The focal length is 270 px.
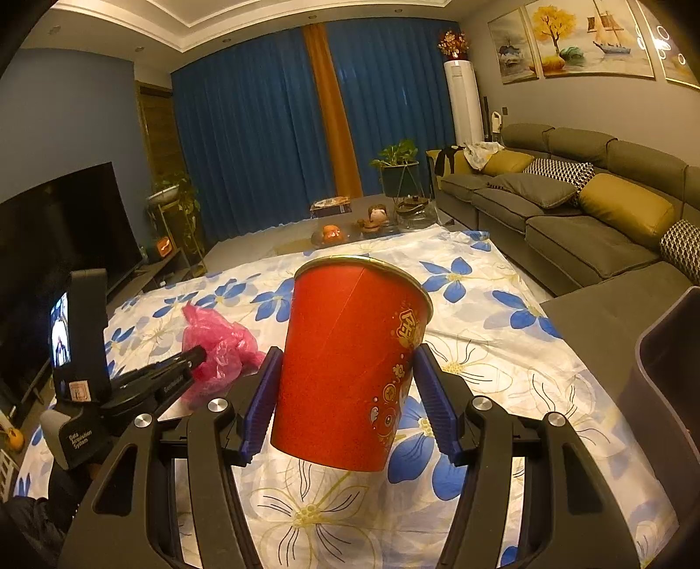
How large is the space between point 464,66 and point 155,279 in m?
3.509

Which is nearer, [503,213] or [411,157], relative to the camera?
[411,157]

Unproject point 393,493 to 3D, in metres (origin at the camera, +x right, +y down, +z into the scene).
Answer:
(0.029, 0.136, 0.137)

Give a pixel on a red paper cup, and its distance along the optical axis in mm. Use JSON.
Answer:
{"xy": [350, 372], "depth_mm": 90}

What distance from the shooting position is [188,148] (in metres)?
2.493

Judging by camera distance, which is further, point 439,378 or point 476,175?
point 476,175

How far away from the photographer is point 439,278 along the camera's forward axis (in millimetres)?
347

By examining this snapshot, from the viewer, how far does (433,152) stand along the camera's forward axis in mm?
2311

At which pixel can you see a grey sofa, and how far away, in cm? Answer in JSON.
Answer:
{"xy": [569, 210], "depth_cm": 116.2}

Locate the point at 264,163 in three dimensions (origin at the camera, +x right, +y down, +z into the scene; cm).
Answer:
(-94.6, -136.9, 271.8)

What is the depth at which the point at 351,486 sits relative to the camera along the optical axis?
0.146 meters

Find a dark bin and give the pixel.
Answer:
(670,372)

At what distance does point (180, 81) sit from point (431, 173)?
10.380 ft

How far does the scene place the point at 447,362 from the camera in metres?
0.228

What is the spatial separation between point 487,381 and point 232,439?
0.679 ft

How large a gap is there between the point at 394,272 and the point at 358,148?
3.031 meters

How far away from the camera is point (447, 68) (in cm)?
214.9

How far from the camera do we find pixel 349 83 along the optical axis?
92.94 inches

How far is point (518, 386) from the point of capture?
18.3cm

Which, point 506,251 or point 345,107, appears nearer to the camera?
point 506,251

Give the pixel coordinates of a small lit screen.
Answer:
[61, 337]
